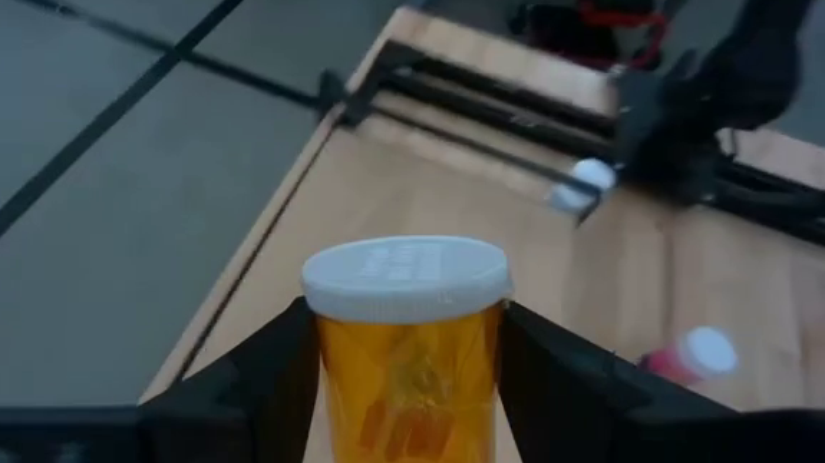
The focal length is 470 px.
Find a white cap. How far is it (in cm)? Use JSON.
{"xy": [405, 280], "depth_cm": 9.3}
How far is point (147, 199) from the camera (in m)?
1.386
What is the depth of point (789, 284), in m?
0.513
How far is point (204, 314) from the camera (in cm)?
27.2
